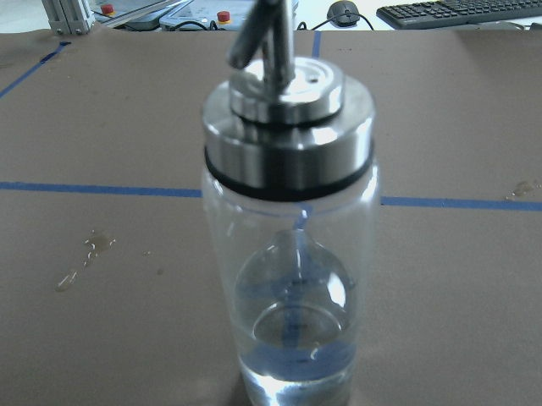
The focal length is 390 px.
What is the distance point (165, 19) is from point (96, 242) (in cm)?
79.3

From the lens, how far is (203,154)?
385 mm

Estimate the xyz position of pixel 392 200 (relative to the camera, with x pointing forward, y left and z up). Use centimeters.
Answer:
(32.4, -10.0, 0.1)

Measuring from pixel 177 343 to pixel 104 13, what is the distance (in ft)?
3.225

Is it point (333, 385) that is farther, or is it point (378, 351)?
point (378, 351)

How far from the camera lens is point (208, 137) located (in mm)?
109

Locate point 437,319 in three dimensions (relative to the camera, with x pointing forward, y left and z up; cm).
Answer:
(24.2, -10.2, -7.3)

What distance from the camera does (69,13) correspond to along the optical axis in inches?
24.34

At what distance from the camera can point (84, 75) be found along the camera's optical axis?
0.536 m

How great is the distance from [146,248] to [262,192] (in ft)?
0.702

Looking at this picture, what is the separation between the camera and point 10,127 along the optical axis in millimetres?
440

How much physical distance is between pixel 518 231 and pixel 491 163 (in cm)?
8.6

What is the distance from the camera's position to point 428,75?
495 millimetres

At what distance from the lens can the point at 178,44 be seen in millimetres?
607

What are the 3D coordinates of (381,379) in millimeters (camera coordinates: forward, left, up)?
(216, -61, -98)

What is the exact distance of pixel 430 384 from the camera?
0.213m

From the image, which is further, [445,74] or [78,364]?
[445,74]

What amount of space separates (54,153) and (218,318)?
0.268 meters

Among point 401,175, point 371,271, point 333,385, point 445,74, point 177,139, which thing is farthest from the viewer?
point 445,74

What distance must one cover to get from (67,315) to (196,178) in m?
0.153

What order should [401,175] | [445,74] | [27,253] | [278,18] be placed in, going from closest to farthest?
1. [278,18]
2. [27,253]
3. [401,175]
4. [445,74]

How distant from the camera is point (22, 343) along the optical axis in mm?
241
